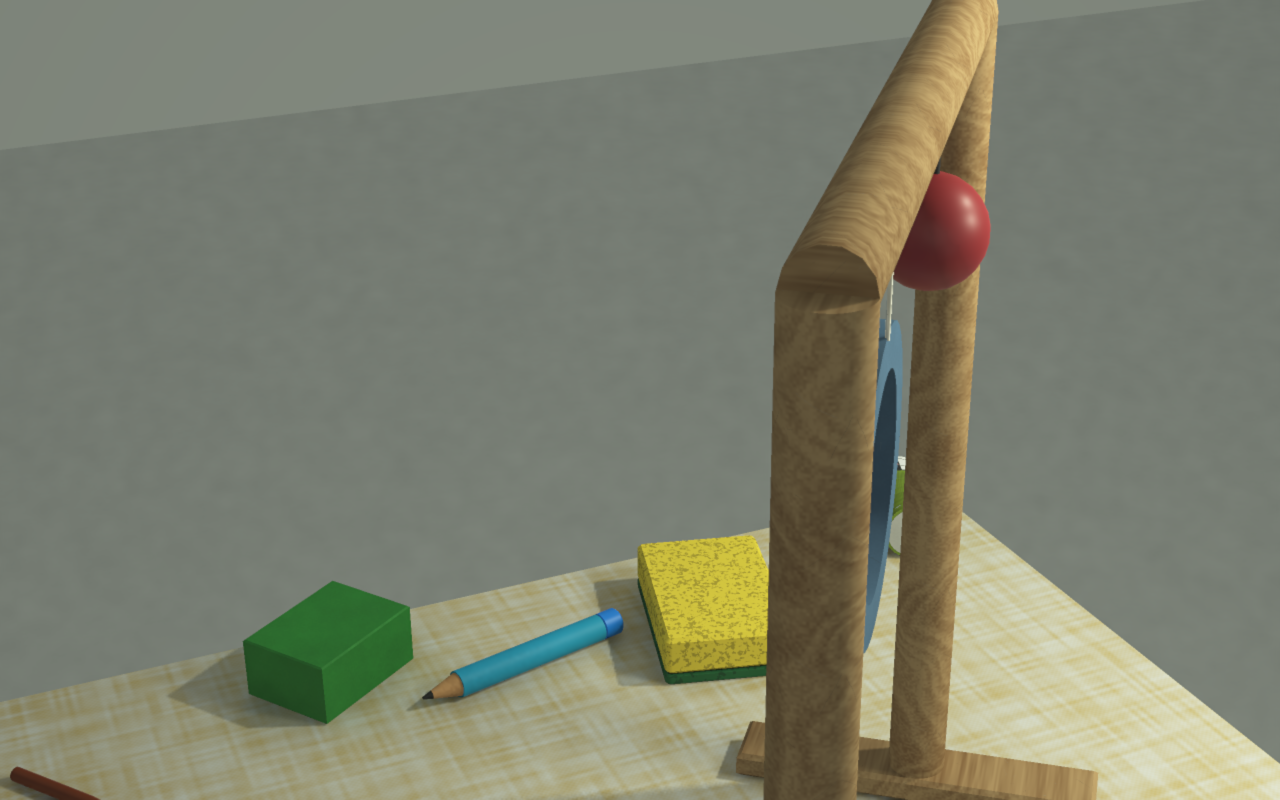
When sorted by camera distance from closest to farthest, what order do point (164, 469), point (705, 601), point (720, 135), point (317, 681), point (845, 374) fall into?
point (845, 374)
point (317, 681)
point (705, 601)
point (164, 469)
point (720, 135)

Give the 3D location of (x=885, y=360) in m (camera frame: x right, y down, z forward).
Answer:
(0.075, -0.012, 0.570)

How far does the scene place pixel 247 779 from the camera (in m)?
0.859

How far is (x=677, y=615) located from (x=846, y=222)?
507 mm

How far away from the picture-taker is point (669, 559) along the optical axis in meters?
0.986

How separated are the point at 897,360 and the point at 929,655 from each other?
237 mm

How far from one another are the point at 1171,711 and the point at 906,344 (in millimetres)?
2817

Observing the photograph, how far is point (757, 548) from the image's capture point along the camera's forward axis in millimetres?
997

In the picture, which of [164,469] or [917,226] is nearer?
[917,226]

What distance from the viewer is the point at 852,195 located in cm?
47.0

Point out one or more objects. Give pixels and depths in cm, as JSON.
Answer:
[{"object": "marker", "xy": [528, 655], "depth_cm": 93.1}, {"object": "ball", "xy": [944, 236], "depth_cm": 64.6}]

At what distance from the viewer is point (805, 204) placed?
4462mm

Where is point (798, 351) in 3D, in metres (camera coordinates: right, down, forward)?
(0.037, -0.011, 0.438)

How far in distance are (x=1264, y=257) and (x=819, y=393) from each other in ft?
12.856

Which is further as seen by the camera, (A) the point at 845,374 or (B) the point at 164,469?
(B) the point at 164,469

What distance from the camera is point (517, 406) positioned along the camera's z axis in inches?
135.78

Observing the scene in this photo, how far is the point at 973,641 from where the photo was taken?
959 millimetres

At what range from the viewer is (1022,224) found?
14.176 ft
